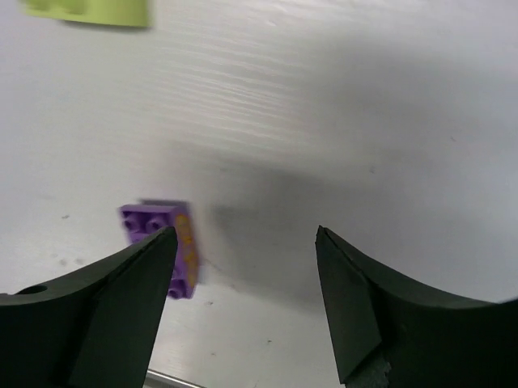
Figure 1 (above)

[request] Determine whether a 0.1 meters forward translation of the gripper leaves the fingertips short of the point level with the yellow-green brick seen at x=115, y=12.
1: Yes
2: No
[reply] 2
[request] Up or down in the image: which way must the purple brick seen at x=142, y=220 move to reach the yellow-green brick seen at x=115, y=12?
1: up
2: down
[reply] 1
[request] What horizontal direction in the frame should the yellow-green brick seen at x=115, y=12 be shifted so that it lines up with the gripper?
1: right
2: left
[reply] 1
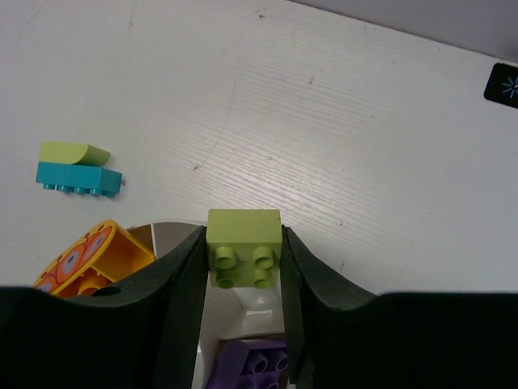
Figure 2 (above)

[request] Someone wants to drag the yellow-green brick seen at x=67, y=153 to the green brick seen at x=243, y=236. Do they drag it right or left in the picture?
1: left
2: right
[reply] 2
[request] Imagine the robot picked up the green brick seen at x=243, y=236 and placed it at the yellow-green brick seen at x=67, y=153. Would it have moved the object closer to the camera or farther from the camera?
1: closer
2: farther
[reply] 2
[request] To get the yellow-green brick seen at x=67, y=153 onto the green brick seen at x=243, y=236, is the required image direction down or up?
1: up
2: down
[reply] 2
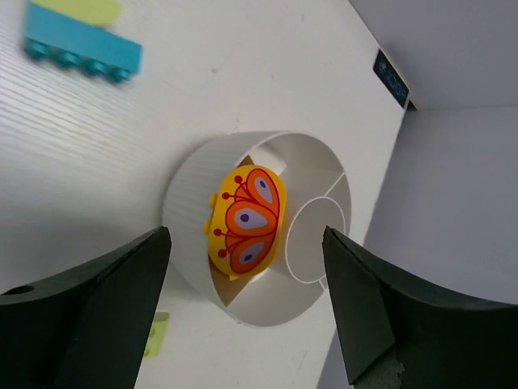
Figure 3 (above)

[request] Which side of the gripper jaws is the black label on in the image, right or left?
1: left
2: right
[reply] 2
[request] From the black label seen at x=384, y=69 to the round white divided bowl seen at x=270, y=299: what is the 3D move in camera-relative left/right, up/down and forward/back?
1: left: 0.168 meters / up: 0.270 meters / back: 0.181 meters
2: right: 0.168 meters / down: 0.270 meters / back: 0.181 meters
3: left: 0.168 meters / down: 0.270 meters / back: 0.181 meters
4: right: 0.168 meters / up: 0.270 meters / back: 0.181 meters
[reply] 3
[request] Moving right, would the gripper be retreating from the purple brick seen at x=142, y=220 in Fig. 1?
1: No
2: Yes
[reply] 2
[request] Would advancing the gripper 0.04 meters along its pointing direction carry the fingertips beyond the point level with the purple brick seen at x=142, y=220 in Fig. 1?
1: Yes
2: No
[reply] 1
